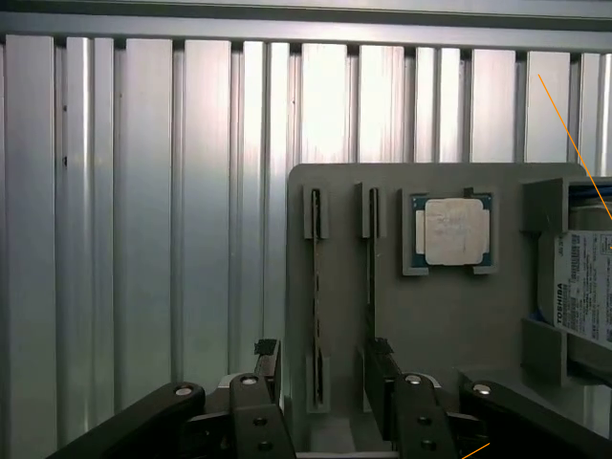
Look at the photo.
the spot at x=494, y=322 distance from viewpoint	259mm
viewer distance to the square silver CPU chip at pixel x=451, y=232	243mm
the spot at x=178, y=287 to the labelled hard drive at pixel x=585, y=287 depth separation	48mm
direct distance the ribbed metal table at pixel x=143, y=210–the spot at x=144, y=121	61mm
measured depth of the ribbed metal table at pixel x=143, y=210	256mm
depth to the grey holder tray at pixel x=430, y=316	256mm
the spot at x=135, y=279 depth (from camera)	257mm
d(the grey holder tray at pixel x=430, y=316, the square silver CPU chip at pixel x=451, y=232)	59mm
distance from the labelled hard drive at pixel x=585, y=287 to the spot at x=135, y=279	279mm
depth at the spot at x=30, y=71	253mm
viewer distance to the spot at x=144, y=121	256mm
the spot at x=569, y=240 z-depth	222mm
